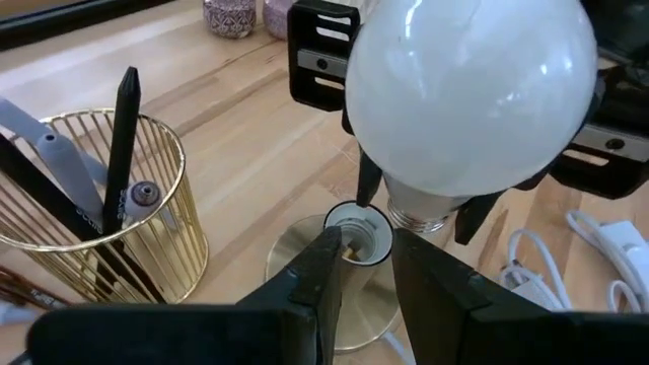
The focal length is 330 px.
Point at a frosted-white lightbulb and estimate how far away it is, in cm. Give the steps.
Position in the image: (472, 70)
Endpoints: (346, 98), (590, 98)
Size in the image = 590 - 346 = 244 px
Actual size: about 5.6 cm
Depth = focal length * actual size / size in the image = 330 * 5.6 / 244 = 7.6 cm
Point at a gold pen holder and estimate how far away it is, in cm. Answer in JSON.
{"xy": [140, 265], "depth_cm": 15.5}
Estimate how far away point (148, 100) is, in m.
0.310
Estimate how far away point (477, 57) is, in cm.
6.9
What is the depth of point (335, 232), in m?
0.101
